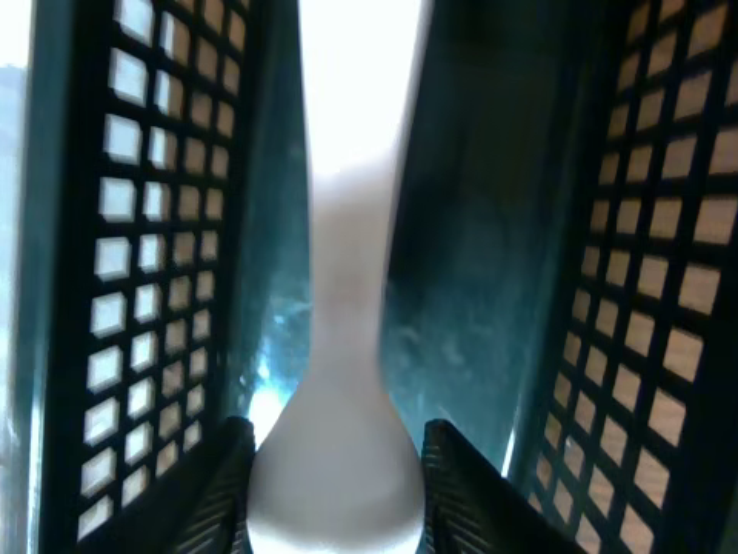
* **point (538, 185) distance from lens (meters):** 0.155
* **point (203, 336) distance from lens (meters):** 0.150
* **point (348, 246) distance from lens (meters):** 0.086
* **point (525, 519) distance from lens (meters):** 0.063
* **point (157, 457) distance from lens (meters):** 0.132
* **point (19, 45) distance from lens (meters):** 0.163
